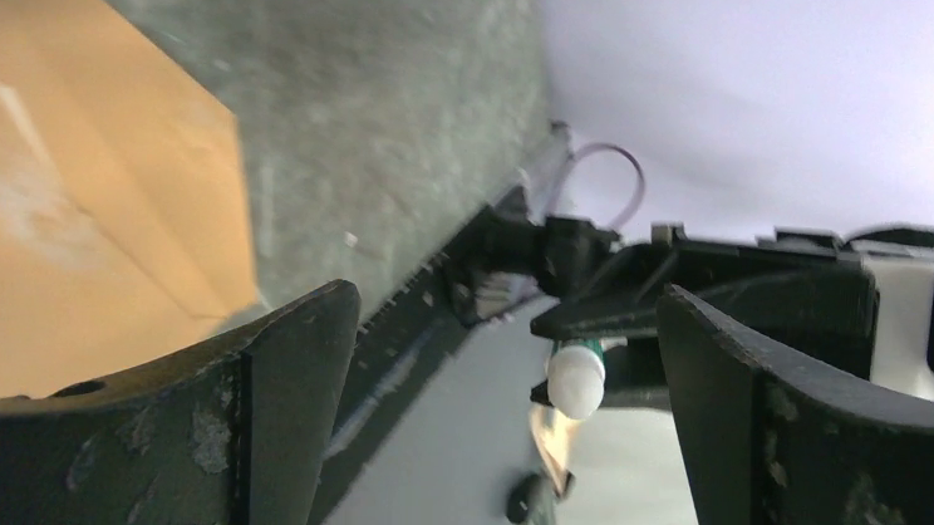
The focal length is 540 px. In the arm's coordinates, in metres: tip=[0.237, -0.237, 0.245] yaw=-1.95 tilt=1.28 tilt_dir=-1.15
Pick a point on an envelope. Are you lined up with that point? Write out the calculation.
Envelope: at (127, 259)
Going straight down, the gripper lands at: (37, 235)
Gap right in the picture ≈ 0.037 m
Gap up in the picture ≈ -0.018 m
Picture right, in the arm's axes = (cos(yaw), sin(yaw)) = (cos(-1.95), sin(-1.95)) = (-0.370, -0.929)
Picture up, in the arm's axes = (-sin(yaw), cos(yaw)) = (0.929, -0.370)
Move = gap right × picture right + gap up × picture up = 0.037 × (-0.370, -0.929) + (-0.018) × (0.929, -0.370) = (-0.030, -0.028) m
Target = tip + move = (0.237, -0.237) + (-0.030, -0.028) = (0.207, -0.265) m
Distance to move = √((-0.030)² + (-0.028)²) = 0.041 m
Lined up (within 0.02 m)? 0.041 ≥ 0.02, so no
